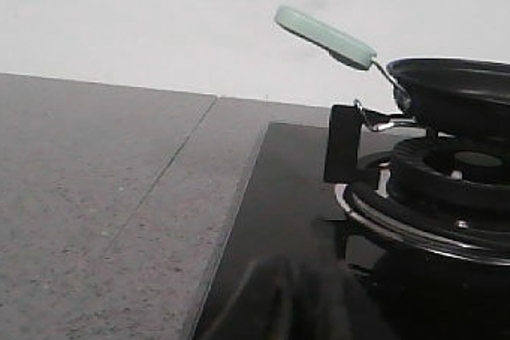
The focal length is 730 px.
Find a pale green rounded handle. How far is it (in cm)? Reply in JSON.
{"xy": [346, 50], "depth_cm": 37.7}
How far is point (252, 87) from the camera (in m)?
0.742
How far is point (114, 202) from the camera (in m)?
0.450
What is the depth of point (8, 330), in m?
0.304
